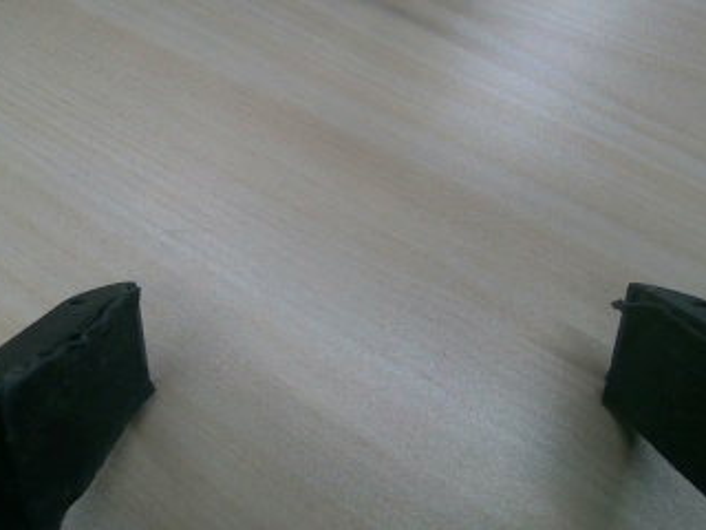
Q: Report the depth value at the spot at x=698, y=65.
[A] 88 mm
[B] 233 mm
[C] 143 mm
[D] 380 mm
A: C
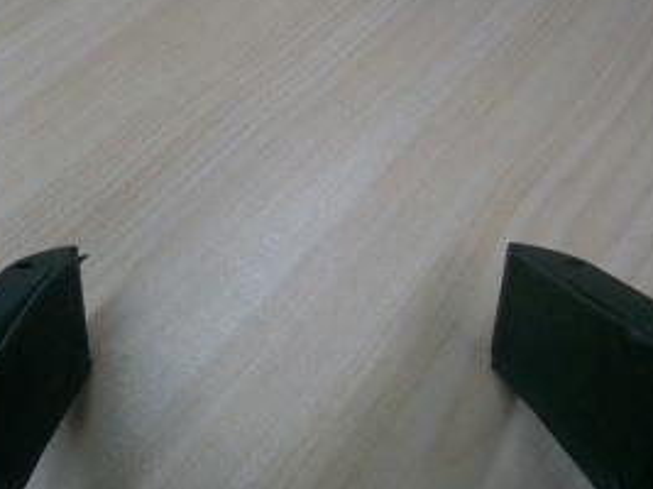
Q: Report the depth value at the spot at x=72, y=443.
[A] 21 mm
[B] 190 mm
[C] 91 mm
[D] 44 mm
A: C
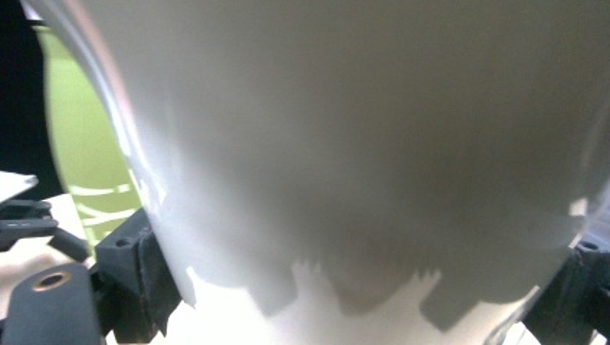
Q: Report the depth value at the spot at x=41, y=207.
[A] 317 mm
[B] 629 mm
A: A
